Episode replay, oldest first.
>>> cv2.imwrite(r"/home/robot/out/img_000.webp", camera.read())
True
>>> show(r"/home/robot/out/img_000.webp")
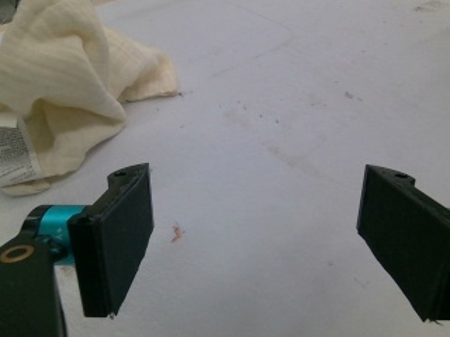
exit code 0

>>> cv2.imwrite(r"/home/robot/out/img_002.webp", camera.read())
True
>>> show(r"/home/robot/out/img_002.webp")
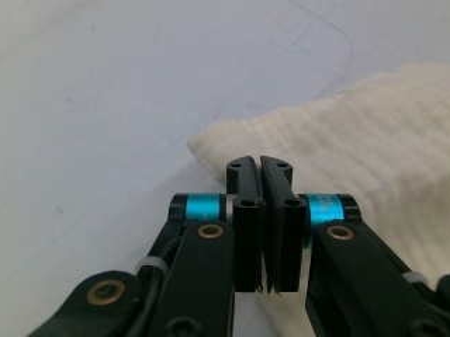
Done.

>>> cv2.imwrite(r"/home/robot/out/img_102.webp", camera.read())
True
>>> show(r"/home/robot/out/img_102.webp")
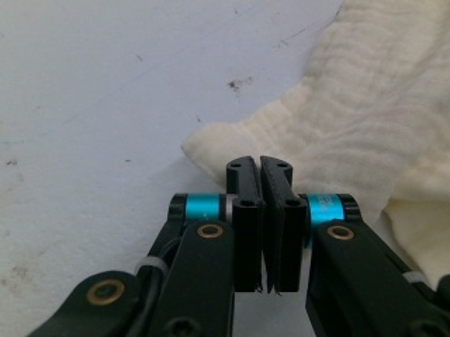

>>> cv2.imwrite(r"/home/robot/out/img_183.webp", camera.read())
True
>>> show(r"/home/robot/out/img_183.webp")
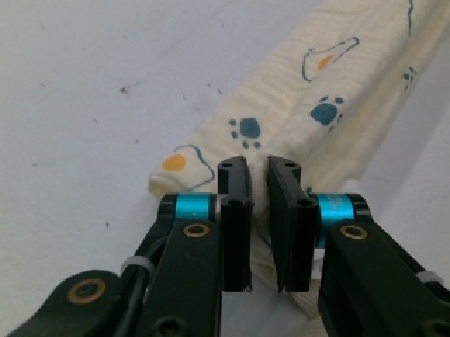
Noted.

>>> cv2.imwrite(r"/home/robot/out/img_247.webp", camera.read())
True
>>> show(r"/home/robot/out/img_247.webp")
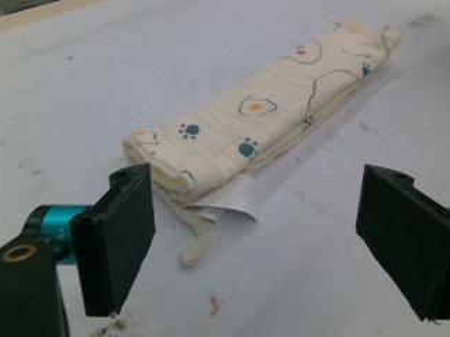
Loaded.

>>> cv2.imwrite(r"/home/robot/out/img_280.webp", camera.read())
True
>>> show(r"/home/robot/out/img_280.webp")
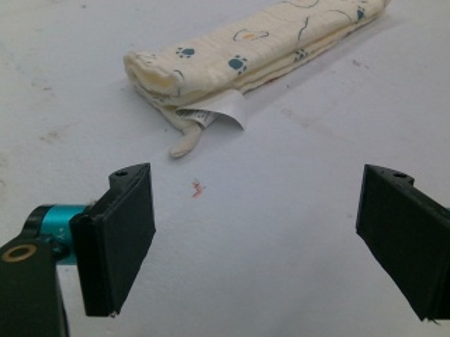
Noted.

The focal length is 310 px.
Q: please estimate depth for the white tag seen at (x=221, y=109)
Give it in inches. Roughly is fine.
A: 8 inches
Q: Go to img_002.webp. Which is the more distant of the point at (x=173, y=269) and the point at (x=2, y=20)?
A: the point at (x=2, y=20)
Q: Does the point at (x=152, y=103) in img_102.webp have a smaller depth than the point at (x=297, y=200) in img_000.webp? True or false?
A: true
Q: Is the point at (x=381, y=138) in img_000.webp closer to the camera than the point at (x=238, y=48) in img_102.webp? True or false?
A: false
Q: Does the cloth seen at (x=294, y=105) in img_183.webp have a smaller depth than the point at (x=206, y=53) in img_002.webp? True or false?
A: true
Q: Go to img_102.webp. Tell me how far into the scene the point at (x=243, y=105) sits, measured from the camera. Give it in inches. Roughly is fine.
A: 6 inches
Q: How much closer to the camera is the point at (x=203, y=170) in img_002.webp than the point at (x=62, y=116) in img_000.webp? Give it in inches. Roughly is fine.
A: 2 inches
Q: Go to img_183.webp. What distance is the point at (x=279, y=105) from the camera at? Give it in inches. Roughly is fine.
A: 6 inches
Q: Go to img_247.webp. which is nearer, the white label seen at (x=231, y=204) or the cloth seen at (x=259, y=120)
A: the white label
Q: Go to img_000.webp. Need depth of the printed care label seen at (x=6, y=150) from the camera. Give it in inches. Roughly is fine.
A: 8 inches
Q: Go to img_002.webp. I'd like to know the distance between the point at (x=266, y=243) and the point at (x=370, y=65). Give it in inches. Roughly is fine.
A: 6 inches
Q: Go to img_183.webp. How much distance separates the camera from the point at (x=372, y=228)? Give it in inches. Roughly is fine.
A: 3 inches
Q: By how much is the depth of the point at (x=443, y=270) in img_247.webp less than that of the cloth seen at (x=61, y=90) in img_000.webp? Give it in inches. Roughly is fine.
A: 5 inches
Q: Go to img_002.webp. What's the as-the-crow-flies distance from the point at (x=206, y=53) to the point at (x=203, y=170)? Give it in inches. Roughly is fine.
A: 3 inches
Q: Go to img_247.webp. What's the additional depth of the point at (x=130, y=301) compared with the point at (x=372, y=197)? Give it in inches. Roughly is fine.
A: 3 inches
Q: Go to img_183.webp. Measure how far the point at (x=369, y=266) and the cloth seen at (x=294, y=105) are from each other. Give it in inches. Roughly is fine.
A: 4 inches
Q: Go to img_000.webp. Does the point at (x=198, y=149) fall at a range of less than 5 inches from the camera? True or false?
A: false
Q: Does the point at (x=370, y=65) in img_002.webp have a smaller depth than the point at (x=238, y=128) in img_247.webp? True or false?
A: true
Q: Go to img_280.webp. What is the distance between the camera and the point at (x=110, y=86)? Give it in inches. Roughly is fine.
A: 9 inches
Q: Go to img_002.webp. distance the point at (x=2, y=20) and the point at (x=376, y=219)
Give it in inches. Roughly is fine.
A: 11 inches
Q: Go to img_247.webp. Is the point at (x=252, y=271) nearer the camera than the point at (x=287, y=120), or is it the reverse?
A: the point at (x=252, y=271)
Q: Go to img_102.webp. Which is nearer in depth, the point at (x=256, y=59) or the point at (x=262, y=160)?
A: the point at (x=262, y=160)
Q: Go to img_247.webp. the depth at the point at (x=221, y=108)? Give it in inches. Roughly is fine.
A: 9 inches
